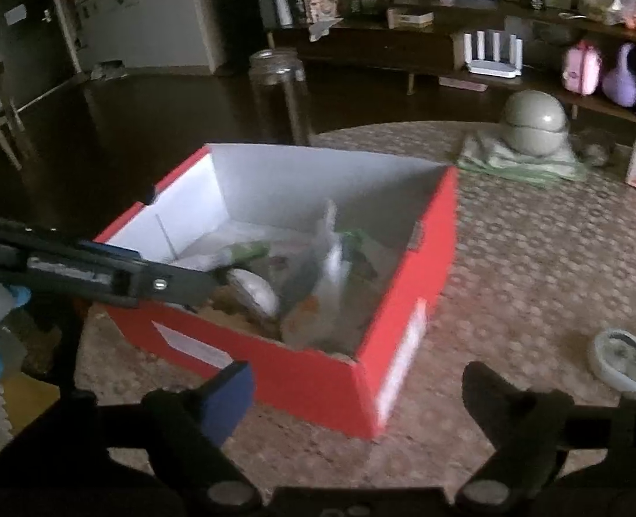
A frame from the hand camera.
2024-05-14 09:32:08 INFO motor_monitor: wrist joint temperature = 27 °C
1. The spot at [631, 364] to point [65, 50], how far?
About 5.56 metres.
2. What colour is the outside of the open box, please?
Mostly red.
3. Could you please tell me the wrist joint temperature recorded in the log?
The log recorded a wrist joint temperature of 27 °C.
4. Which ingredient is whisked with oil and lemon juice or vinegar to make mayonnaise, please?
Egg yolk.
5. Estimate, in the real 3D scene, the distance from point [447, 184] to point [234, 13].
roughly 2.65 metres
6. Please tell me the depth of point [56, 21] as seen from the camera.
Somewhere near 3.78 metres.
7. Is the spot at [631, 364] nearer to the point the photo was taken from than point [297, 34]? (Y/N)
Y
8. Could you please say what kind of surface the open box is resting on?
A table with a patterned covering.
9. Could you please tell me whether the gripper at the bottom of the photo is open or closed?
It is open.
